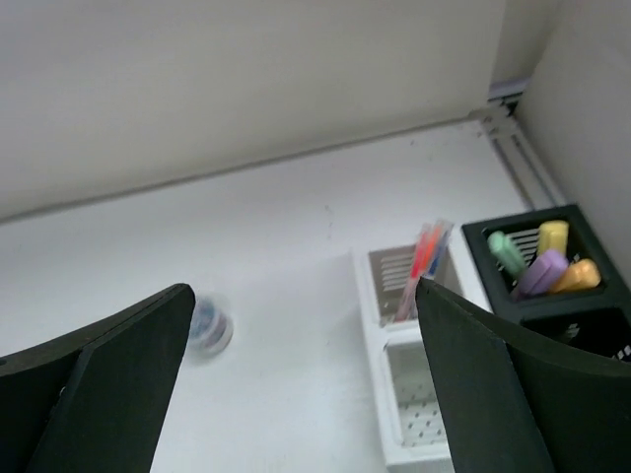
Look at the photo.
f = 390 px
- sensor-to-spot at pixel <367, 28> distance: 51 cm
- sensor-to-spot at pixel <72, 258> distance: 62 cm
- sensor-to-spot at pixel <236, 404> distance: 44 cm
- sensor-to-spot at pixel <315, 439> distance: 41 cm
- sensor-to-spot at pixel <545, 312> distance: 31 cm
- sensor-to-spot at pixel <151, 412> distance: 11 cm
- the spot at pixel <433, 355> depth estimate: 13 cm
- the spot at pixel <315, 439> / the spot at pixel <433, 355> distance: 33 cm
